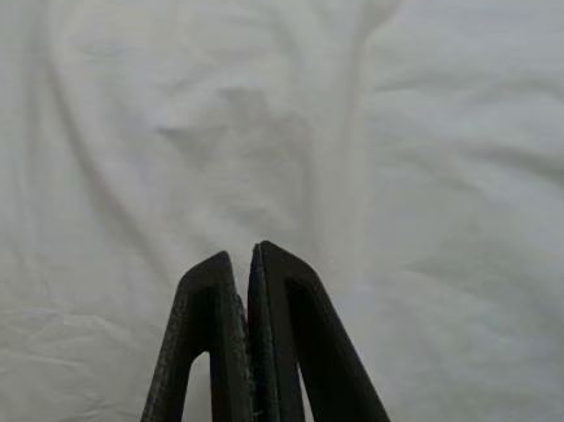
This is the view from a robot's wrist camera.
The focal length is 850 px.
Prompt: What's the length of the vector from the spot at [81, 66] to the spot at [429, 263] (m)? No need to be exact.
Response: about 0.24 m

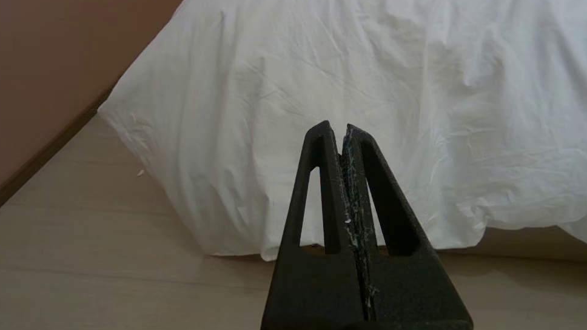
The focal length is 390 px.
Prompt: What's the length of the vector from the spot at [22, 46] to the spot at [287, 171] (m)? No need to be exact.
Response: about 1.05 m

